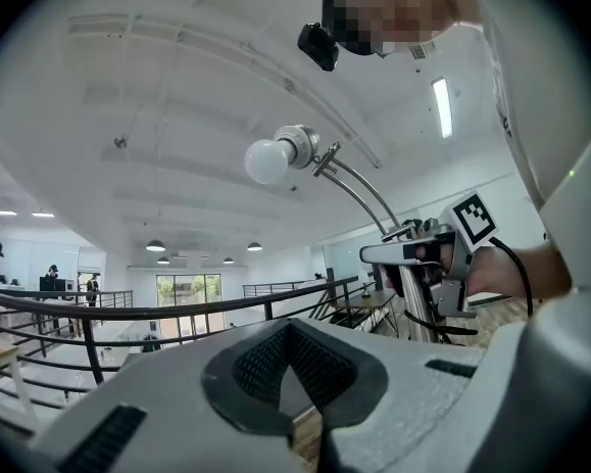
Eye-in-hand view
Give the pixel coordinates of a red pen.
Red pen not found

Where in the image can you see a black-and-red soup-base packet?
Black-and-red soup-base packet not found

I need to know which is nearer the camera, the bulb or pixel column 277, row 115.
The bulb

